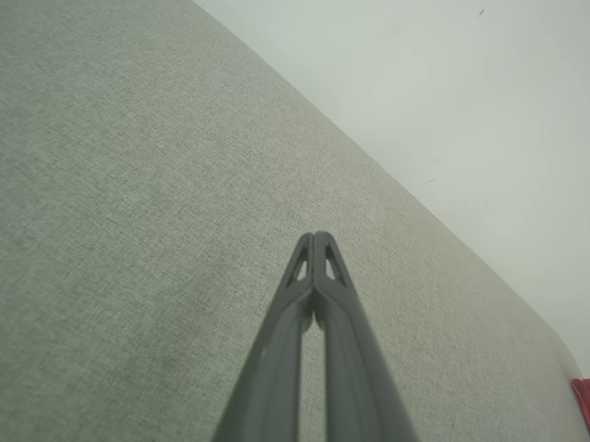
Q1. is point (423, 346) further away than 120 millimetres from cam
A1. Yep.

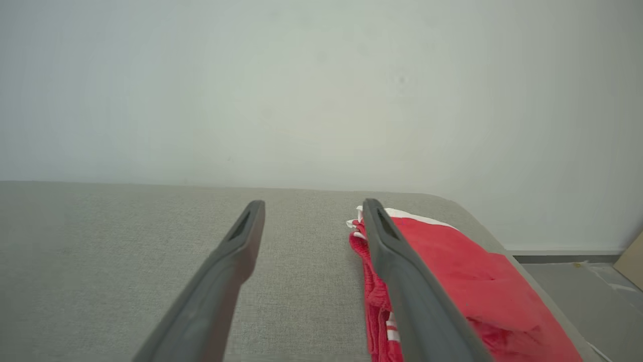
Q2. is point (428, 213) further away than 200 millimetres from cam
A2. Yep.

